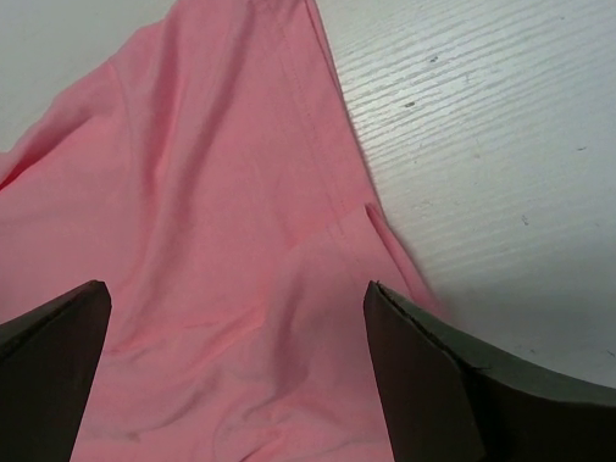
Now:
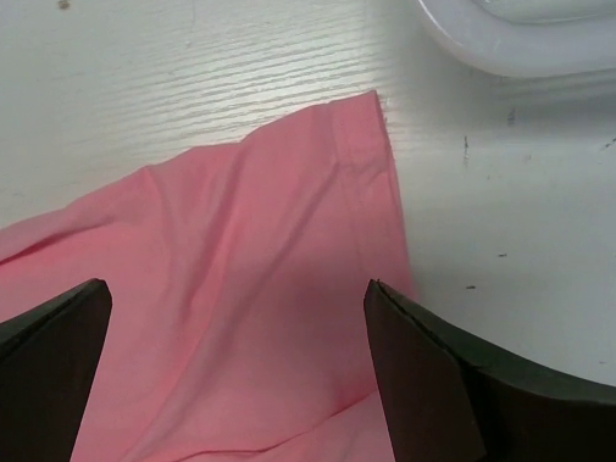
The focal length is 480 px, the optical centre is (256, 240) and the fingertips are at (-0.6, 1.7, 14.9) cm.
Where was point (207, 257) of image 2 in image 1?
[162, 127]
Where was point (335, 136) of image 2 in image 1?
out of view
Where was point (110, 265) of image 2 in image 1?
[91, 154]
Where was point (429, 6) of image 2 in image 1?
out of view
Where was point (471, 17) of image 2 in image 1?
out of view
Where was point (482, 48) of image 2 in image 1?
out of view
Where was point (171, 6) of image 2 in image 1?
out of view
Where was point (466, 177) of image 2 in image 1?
out of view
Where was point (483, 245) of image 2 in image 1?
[411, 52]
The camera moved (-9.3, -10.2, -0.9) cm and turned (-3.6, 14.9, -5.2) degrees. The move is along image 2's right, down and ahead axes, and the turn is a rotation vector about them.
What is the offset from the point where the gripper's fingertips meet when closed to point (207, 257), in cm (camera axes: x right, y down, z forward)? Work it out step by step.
Match in image 1: (162, 127)
Lens distortion: small
Corrected for the turn = (162, 127) rotated by (3.6, -14.9, 5.2) degrees = (33, 68)
Shift in y = 68 − 257 = -189 px
Pixels from centre = 68 − 240 = -172 px
Depth = (focal length × move down − pixels from centre × move ahead) / shift = (480 × (-10.2) − (-172) × (-0.9)) / (-189) = (-4896 − 154.8) / (-189) = -5050.8 / (-189) = 26.7 cm
Right of the camera = (x − centre x) × depth / focal length = (207 − 256) × 26.7 / 480 = -2.7 cm
Down from the camera = (y − centre y) × depth / focal length = (257 − 240) × 26.7 / 480 = 0.9 cm
From the fingertips = (right, down, depth) − fingertips = (-2.7, 0.9, 26.7) − (-0.6, 1.7, 14.9) = (-2.1, -0.8, 11.8) cm
Would closing now pinch that exact spot? no
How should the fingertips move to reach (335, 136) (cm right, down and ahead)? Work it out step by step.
Match in image 1: out of view, so can't triangulate
Depth ≈ 24.3 cm
Right of the camera = (x − centre x) × depth / focal length = (335 − 256) × 24.3 / 480 = 4.0 cm
Down from the camera = (y − centre y) × depth / focal length = (136 − 240) × 24.3 / 480 = -5.3 cm
From the fingertips = (right, down, depth) − fingertips = (4.0, -5.3, 24.3) − (-0.6, 1.7, 14.9) = (4.6, -7.0, 9.4) cm
Would closing now pinch that exact spot? no
